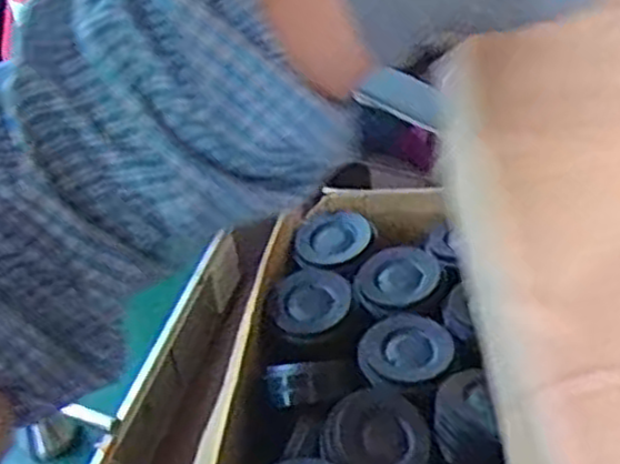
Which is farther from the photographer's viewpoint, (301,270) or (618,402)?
(301,270)

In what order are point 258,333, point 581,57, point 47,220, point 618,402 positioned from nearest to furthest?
point 47,220
point 618,402
point 581,57
point 258,333

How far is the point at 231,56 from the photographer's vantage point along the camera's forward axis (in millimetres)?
263

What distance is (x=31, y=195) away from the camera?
269 millimetres

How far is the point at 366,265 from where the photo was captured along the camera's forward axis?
1.126 metres

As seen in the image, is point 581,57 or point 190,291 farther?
point 190,291

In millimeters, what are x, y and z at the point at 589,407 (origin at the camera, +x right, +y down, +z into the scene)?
(136, 86, 398)

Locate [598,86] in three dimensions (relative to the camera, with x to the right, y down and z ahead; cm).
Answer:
(17.2, -8.7, 48.6)

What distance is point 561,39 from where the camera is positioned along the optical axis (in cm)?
45.5

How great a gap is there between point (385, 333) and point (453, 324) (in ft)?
0.362

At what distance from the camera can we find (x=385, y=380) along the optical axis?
999 mm

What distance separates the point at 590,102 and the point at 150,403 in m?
0.679

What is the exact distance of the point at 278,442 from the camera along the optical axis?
931 millimetres

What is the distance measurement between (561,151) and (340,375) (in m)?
0.524

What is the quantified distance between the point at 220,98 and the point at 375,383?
0.738 m

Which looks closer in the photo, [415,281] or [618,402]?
[618,402]

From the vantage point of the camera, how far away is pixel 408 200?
124.1 centimetres

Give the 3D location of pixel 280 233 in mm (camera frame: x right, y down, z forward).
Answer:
(-41, 2, 1166)

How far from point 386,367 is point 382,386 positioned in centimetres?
4.2

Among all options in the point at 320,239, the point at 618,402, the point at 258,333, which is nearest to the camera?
the point at 618,402

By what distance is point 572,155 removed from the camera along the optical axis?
20.25 inches

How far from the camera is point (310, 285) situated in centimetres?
110.1

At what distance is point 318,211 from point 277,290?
0.171 metres
